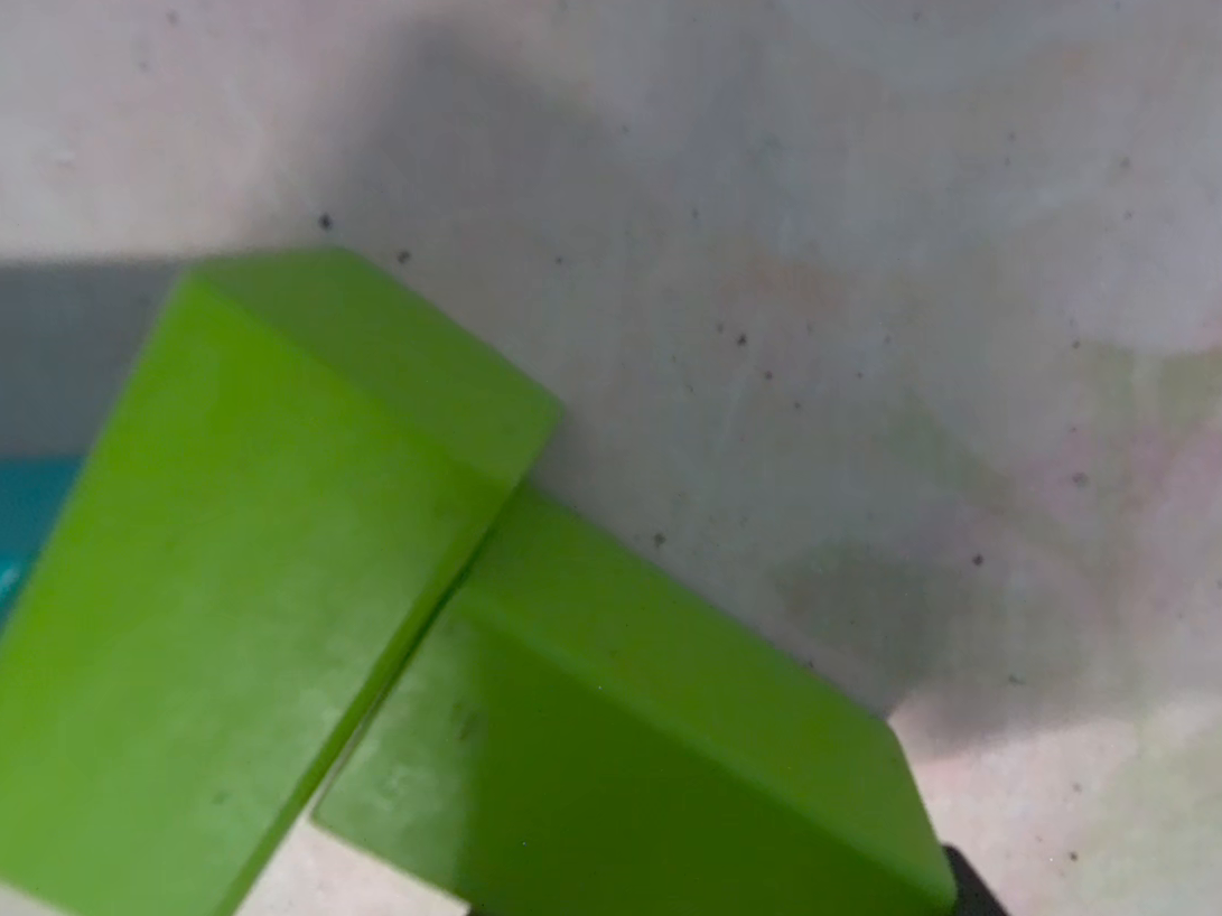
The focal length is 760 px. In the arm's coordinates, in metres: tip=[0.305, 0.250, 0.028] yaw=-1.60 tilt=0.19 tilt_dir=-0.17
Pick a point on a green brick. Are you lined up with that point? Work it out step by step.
Green brick: at (233, 590)
Spot straight below the gripper: (712, 871)
Gap right in the picture: about -0.042 m
Gap up in the picture: about 0.045 m
Picture right, in the arm's axes = (cos(yaw), sin(yaw)) = (cos(-1.60), sin(-1.60)) = (-0.029, -1.000)
Picture up, in the arm's axes = (-sin(yaw), cos(yaw)) = (1.000, -0.029)
Move = gap right * picture right + gap up * picture up = -0.042 * (-0.029, -1.000) + 0.045 * (1.000, -0.029) = (0.046, 0.041) m
New position = tip + move = (0.305, 0.250) + (0.046, 0.041) = (0.351, 0.291) m
Distance to move = sqrt(0.046^2 + 0.041^2) = 0.062 m
Lined up (within 0.02 m)? 0.062 >= 0.02, so no
